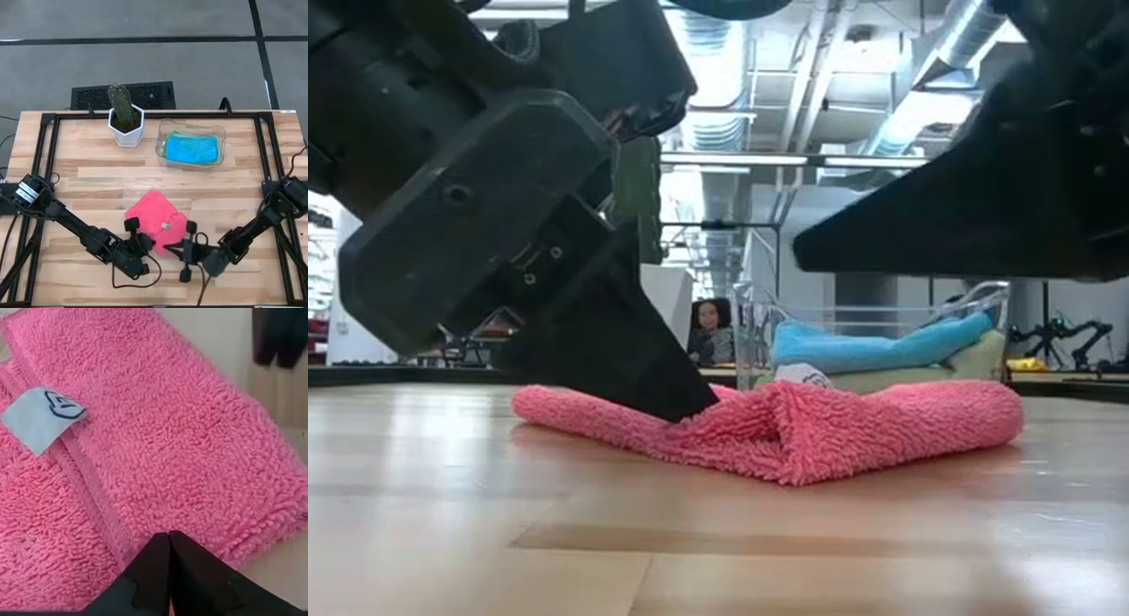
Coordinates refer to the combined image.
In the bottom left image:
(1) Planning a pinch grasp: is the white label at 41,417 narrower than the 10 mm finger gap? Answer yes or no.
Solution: no
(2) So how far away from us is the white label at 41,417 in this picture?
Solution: 0.140 m
